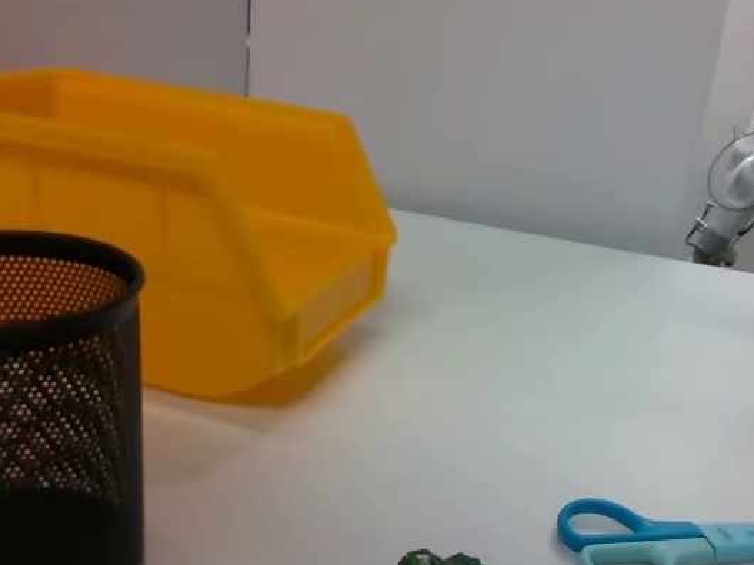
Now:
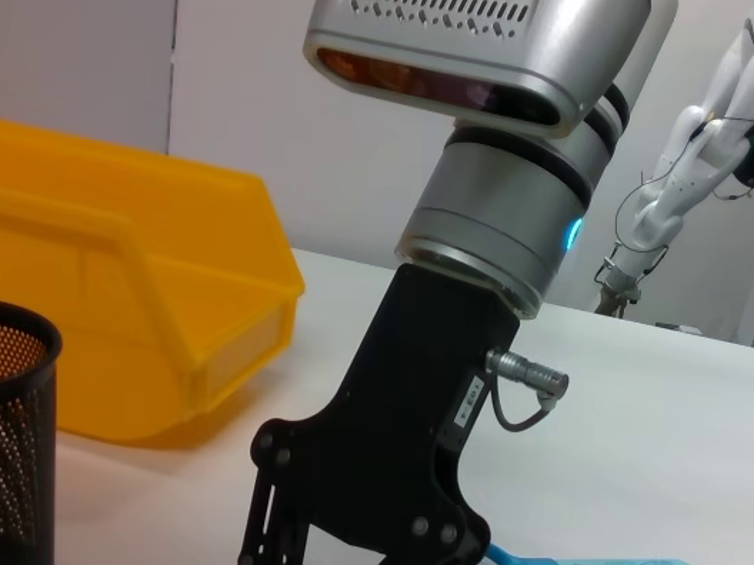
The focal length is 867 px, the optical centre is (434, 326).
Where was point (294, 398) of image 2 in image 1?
[389, 355]
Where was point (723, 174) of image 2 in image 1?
out of view
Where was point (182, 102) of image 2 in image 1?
[260, 58]
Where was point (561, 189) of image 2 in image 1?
moved
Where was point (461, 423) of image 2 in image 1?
moved
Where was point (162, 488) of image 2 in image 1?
[255, 447]
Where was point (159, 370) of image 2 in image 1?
[248, 319]
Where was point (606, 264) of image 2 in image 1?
[698, 226]
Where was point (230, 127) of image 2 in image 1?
[310, 83]
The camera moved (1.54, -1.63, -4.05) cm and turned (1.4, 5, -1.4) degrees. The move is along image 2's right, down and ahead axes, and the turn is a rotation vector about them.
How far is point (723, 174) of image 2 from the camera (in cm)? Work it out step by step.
Match in image 1: out of view, so can't triangulate
Depth by eye ≈ 179.2 cm
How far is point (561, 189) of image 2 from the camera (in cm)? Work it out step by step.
Match in image 1: it moved, so can't triangulate
Depth by eye ≈ 28.3 cm
